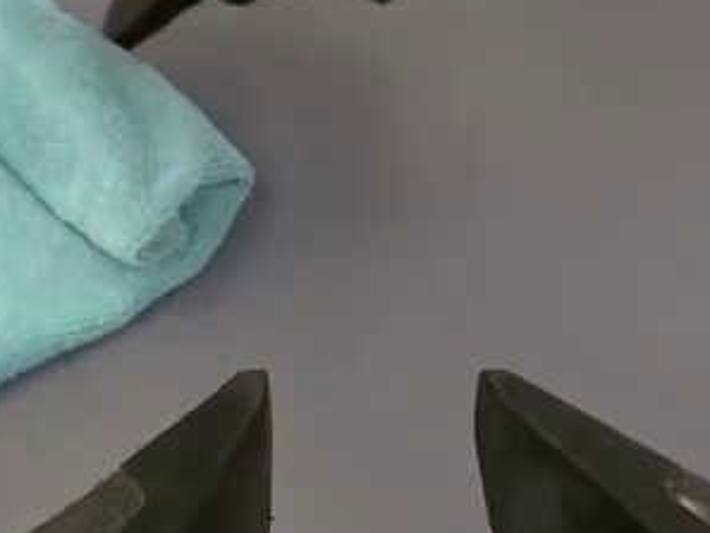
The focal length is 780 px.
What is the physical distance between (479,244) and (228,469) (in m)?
0.198

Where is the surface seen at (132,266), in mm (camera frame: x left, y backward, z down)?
(74, -254, 0)

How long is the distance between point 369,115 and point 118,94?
0.300 ft

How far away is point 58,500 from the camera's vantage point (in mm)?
223

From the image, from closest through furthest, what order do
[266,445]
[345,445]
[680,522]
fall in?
[680,522] < [266,445] < [345,445]

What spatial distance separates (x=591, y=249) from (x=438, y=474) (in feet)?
0.301

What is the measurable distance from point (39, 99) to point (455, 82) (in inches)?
5.97

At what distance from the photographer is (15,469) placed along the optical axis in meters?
0.227

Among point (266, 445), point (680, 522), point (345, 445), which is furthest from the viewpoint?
point (345, 445)

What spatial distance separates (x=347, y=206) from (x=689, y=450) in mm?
131

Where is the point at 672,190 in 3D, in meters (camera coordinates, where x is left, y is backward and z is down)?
(-0.108, -0.273, -0.026)

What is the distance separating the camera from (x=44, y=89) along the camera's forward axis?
0.259m

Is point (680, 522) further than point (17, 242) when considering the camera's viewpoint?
No

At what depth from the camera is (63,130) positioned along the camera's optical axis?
0.840 ft

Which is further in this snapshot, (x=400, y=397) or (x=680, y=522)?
(x=400, y=397)

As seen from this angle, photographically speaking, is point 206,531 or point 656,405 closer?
point 206,531

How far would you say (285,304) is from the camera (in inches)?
9.93

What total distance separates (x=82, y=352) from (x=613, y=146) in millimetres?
196

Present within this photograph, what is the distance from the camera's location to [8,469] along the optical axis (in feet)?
0.746

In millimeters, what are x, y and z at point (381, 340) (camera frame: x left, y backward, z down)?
(-8, -246, 24)

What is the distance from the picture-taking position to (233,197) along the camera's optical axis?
0.859 ft

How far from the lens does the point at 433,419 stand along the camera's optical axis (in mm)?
233

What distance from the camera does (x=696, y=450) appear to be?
22.9 cm
